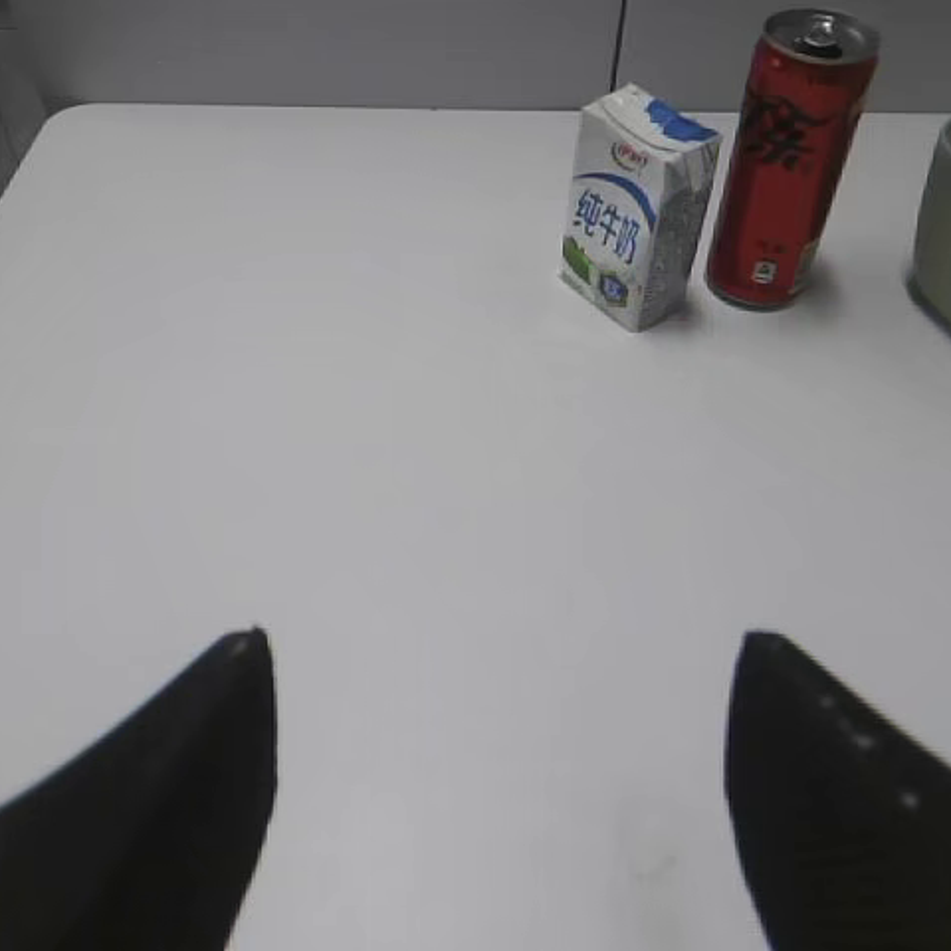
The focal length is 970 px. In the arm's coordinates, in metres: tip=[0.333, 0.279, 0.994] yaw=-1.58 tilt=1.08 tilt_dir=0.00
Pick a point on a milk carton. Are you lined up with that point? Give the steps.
Milk carton: at (642, 179)
Where the gripper would land if lowered straight down: below the picture
Gap right in the picture ~ 0.067 m
Gap up in the picture ~ 0.333 m
Picture right, in the arm's axes = (cos(yaw), sin(yaw)) = (cos(-1.58), sin(-1.58)) = (-0.009, -1.000)
Picture up, in the arm's axes = (-sin(yaw), cos(yaw)) = (1.000, -0.009)
Move = gap right * picture right + gap up * picture up = 0.067 * (-0.009, -1.000) + 0.333 * (1.000, -0.009) = (0.332, -0.070) m
New position = tip + move = (0.333, 0.279) + (0.332, -0.070) = (0.665, 0.209) m
Length of the move = sqrt(0.332**2 + (-0.070)**2) = 0.339 m
Lined up (within 0.02 m)? 0.339 >= 0.02, so no
